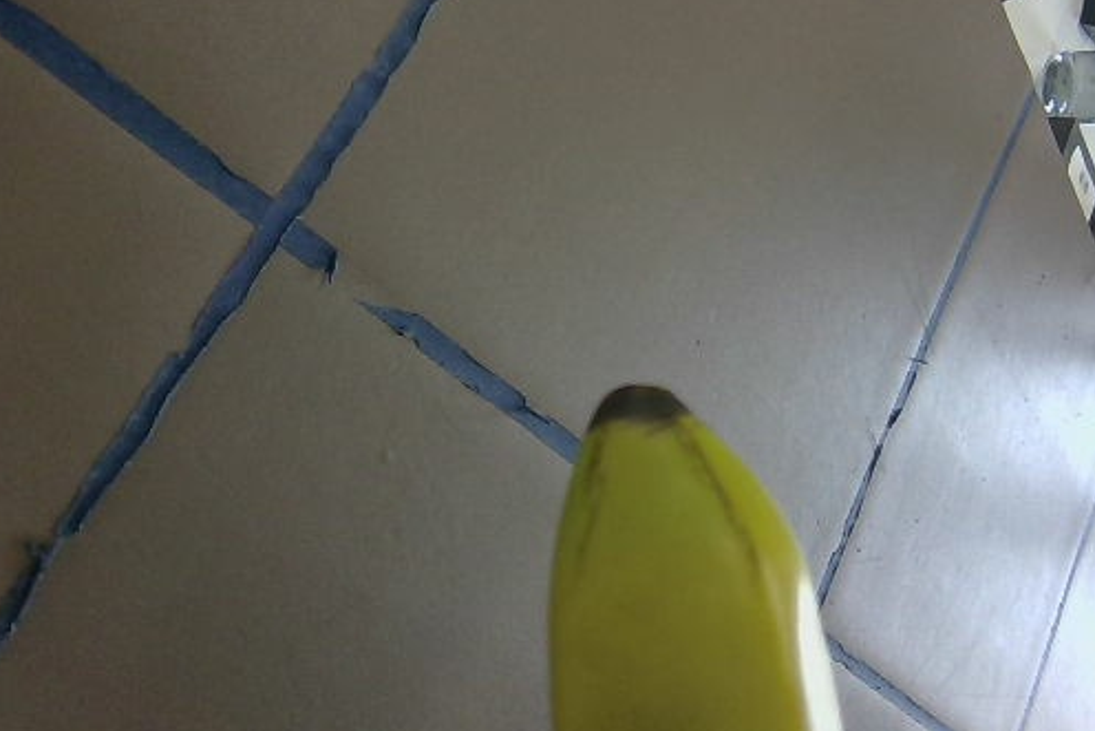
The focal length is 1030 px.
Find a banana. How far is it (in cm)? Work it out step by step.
Pixel: (692, 672)
Edges: (550, 601), (813, 601)
Span in the image = 813 - 550 = 263 px
Actual span ≈ 3.7 cm
Depth = focal length × actual span / span in the image = 1030 × 3.7 / 263 = 14.5 cm
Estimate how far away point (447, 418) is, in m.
0.37
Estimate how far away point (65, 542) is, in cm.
27.7
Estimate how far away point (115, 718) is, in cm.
29.3
